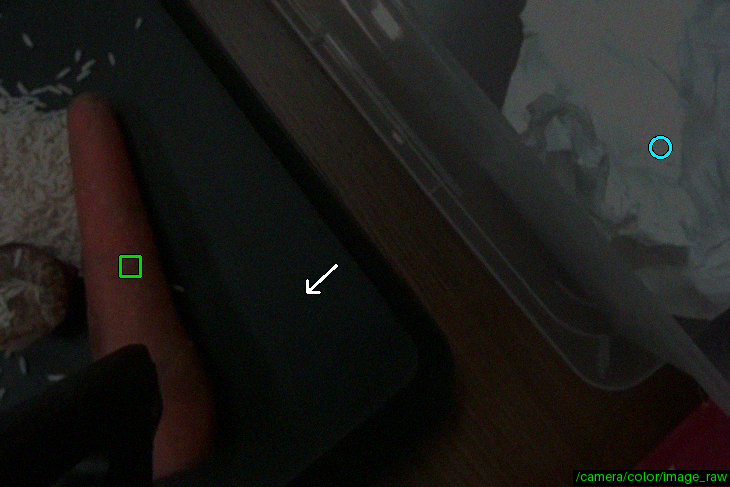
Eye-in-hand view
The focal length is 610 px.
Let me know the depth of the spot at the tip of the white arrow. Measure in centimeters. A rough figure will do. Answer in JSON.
{"result_cm": 25}
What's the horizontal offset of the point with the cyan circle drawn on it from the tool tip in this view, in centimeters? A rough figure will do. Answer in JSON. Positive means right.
{"right_cm": 7}
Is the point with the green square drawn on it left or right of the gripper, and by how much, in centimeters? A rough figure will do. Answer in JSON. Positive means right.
{"right_cm": -12}
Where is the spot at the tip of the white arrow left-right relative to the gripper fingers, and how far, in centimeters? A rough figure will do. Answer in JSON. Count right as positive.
{"right_cm": -6}
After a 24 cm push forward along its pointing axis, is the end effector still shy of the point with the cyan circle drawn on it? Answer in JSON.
{"result": false}
